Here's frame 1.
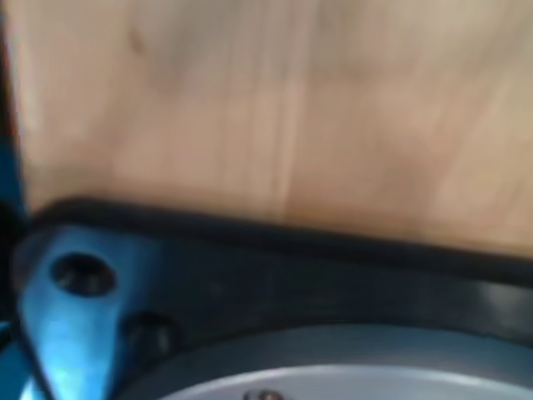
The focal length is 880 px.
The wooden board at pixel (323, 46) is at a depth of 5 in.
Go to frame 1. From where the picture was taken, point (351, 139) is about 5 in away.
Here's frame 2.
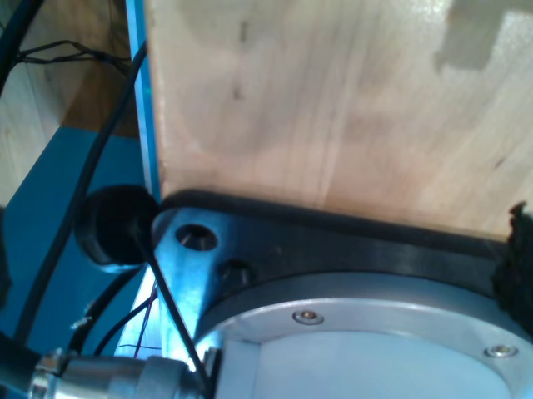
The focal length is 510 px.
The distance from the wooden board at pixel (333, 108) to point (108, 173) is 53 in.
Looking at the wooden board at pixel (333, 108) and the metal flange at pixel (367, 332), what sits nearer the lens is the wooden board.
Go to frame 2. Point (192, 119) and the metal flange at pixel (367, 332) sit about 3 in from each other.
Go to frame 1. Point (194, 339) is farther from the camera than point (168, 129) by 1 in.
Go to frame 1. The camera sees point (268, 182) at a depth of 5 in.
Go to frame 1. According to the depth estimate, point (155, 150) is 5 in from the camera.
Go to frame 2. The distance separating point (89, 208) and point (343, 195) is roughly 3 in.
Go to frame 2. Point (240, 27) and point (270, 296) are 3 in apart.
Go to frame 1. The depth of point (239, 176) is 5 in.
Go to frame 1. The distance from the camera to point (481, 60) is 5 in.
